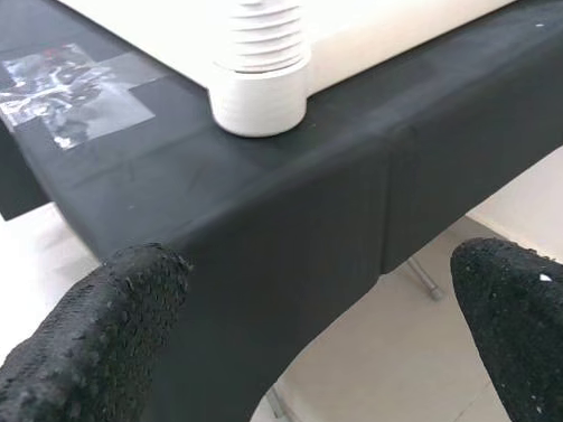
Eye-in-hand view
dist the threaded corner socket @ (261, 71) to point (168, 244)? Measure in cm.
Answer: About 9.5 centimeters.
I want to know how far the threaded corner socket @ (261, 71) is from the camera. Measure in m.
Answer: That's 0.223 meters.
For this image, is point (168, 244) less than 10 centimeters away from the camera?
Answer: No
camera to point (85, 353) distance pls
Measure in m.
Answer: Roughly 0.061 meters.
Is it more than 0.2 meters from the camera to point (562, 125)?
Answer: Yes
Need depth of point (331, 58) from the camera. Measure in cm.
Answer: It's roughly 26.1 centimeters from the lens.
